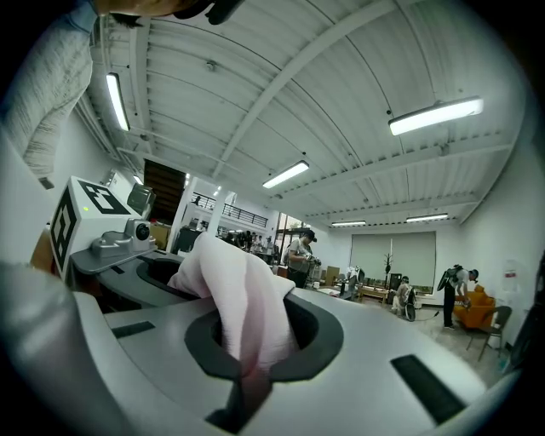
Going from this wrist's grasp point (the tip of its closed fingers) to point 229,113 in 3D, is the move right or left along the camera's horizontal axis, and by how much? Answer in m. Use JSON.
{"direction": "left", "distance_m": 0.566}

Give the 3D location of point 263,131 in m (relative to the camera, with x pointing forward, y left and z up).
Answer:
(1.739, 0.090, 1.405)

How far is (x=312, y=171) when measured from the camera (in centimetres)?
244.4

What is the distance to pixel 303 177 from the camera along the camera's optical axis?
2.708 metres

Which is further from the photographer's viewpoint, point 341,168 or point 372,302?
point 372,302

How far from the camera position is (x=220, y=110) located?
1.415 metres

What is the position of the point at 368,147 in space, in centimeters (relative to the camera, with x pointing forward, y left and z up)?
(150.0, -150.8, 113.6)

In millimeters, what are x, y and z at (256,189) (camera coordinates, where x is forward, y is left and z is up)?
(3739, 377, 977)

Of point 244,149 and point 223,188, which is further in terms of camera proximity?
point 223,188

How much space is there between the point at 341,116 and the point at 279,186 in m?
2.225

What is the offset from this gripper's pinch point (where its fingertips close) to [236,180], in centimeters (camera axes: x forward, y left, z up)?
(333.1, 92.1, 121.1)

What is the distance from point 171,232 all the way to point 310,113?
3.649 metres

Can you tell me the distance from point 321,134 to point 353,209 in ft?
9.647

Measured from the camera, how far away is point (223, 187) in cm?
330.1

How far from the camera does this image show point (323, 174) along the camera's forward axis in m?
2.438

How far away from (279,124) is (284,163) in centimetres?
85.7

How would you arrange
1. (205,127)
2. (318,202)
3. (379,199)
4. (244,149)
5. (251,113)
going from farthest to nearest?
(318,202) > (379,199) > (244,149) > (205,127) > (251,113)

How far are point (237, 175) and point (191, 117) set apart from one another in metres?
1.756

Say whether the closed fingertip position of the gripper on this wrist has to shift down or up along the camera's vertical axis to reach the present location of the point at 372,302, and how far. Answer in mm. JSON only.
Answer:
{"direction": "down", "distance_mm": 2639}

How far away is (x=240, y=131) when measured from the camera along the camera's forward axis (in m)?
1.597

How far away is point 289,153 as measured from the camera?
2.103m

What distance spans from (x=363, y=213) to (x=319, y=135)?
9.749ft

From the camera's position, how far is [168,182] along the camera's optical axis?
3.160m

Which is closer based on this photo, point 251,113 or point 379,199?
point 251,113

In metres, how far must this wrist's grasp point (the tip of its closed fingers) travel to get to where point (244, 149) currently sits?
2.567

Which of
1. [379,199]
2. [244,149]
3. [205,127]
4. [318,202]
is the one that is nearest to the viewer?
[205,127]

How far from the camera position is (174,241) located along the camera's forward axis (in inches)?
113.19
